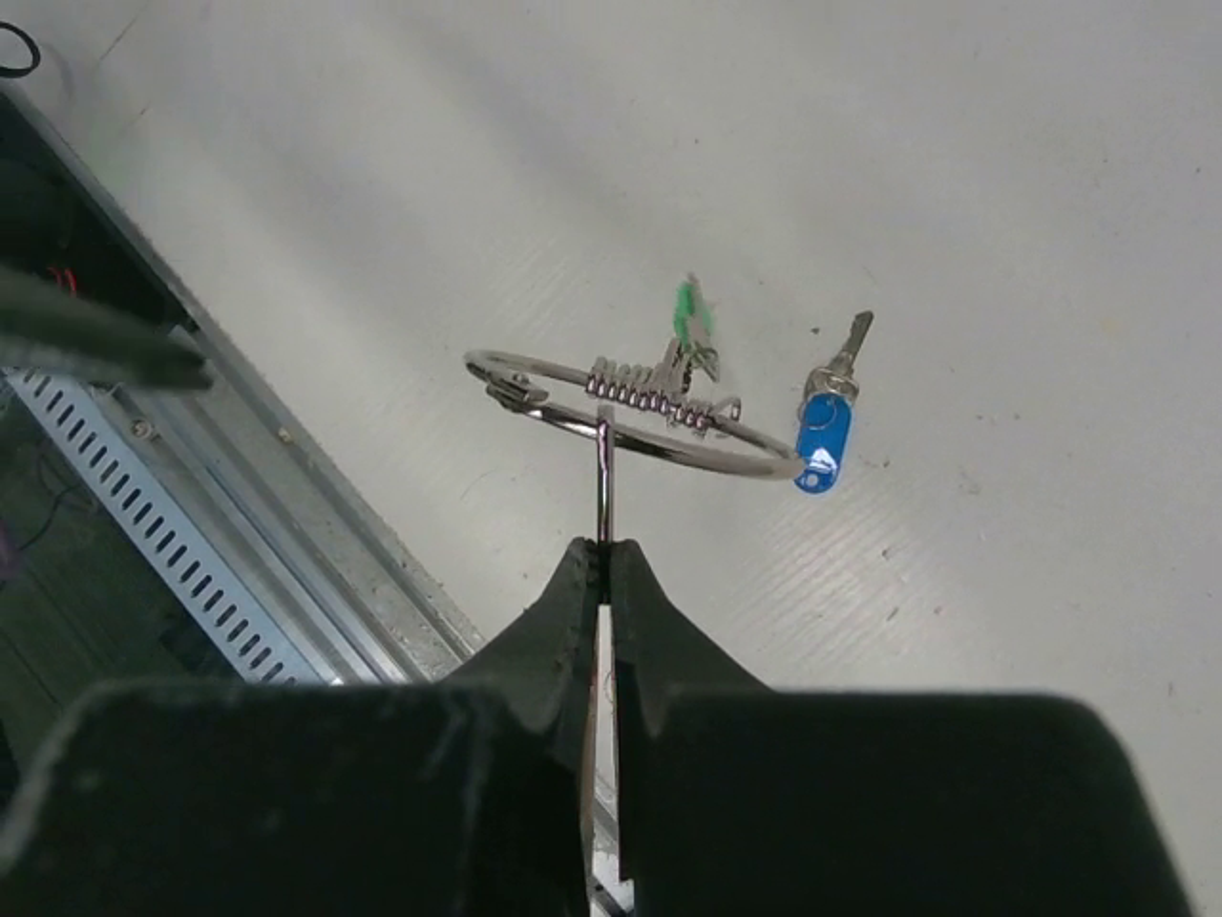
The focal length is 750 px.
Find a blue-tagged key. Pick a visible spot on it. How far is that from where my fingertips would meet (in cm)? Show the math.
Where the fingertips would meet: pixel (606, 552), depth ≈ 14.9 cm
Blue-tagged key: pixel (825, 415), depth ≈ 35.4 cm
Ahead = object depth − fingertip depth = 35.4 − 14.9 = 20.5 cm
Right of the fingertips ≈ 10.2 cm
Down from the fingertips ≈ -4.1 cm
Straight-line distance = √(ahead² + right² + down²) = √(20.5² + 10.2² + (-4.1)²) = 23.3 cm
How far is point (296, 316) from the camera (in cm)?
40.4
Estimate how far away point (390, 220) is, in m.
0.393
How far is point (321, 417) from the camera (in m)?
0.404
